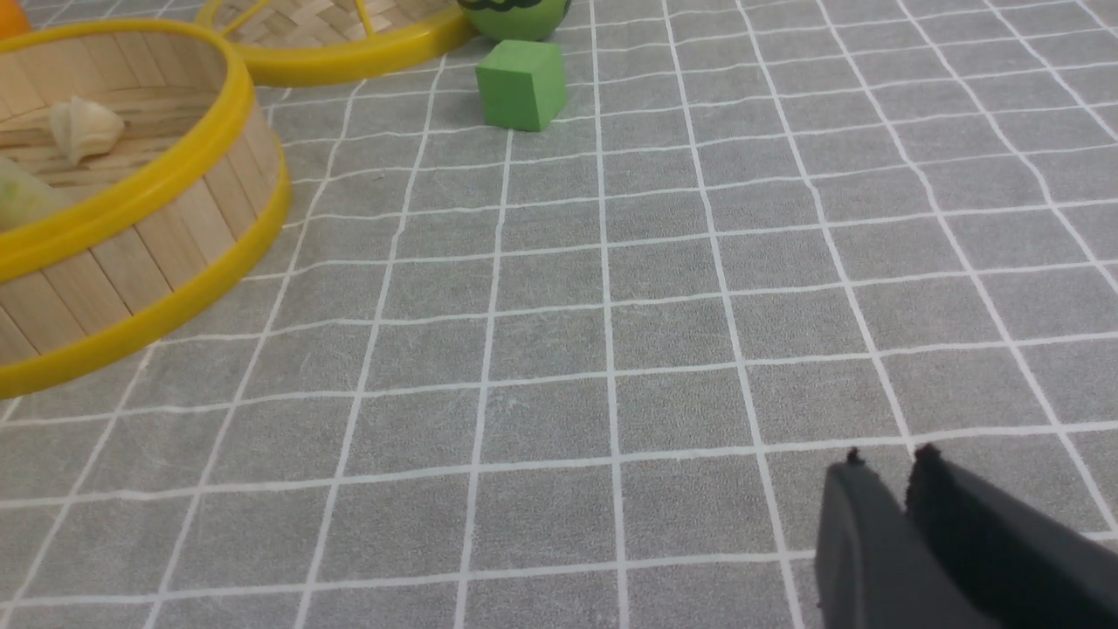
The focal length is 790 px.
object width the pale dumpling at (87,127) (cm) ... 3.5
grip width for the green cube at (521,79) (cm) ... 4.9
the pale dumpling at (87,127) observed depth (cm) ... 41.4
